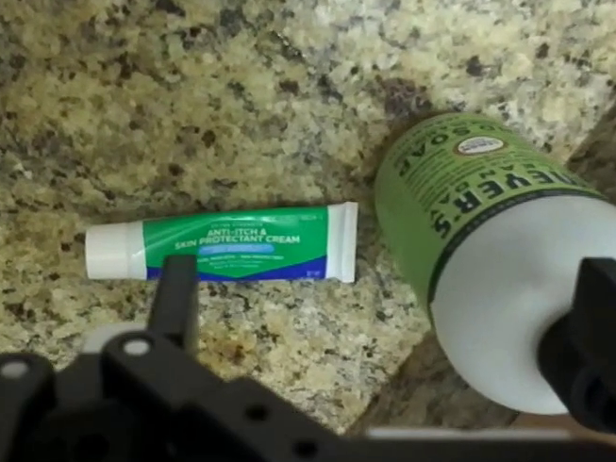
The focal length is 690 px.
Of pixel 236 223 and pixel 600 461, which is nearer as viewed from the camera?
pixel 600 461

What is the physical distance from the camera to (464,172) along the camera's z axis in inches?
8.89

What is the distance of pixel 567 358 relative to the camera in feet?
0.555

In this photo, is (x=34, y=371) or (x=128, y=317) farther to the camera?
(x=128, y=317)

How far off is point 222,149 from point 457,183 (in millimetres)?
109

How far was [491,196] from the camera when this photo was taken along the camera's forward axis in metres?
0.205

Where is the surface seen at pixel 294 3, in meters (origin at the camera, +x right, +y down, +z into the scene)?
(-0.005, -0.089, 0.268)

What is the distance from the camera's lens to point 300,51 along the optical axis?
27.6 centimetres

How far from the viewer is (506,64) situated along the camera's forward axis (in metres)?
0.288

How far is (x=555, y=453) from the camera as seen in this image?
0.098m

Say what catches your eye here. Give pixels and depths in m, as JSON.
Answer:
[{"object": "green-and-white tube", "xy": [239, 243], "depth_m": 0.295}]

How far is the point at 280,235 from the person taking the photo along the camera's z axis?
0.295 metres

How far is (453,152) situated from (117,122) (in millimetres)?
135

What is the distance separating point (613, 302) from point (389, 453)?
82 millimetres

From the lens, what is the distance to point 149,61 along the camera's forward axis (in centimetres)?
27.0

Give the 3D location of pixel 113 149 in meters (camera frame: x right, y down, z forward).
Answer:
(-0.081, -0.034, 0.283)

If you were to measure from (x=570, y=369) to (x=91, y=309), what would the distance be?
0.712 ft

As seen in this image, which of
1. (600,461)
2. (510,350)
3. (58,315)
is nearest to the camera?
(600,461)
